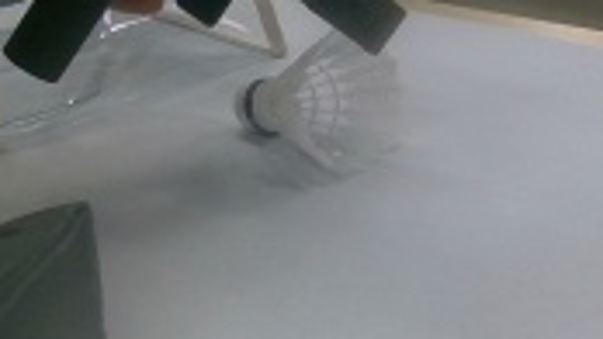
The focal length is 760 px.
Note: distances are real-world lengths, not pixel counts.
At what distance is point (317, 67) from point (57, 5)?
0.117m

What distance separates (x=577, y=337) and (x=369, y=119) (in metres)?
0.168

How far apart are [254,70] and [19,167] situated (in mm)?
153

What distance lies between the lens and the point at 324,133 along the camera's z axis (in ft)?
1.170

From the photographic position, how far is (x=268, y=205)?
306 mm

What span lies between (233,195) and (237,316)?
0.272 feet

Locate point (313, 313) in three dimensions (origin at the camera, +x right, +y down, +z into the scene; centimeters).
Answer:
(0.4, 4.6, 23.9)

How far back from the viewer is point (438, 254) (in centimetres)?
26.4

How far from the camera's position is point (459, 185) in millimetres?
309

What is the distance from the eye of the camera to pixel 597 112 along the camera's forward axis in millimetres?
368

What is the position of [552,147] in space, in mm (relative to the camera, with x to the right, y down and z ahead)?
(116, -10, 336)

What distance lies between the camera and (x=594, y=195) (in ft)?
0.961

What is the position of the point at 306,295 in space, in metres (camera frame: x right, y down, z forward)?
(0.002, 0.041, 0.247)

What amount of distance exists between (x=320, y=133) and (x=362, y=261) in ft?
0.350

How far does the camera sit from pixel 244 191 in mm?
318

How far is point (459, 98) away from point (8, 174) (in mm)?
222

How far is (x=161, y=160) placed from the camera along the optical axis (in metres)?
0.352

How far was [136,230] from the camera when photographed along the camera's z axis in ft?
0.968
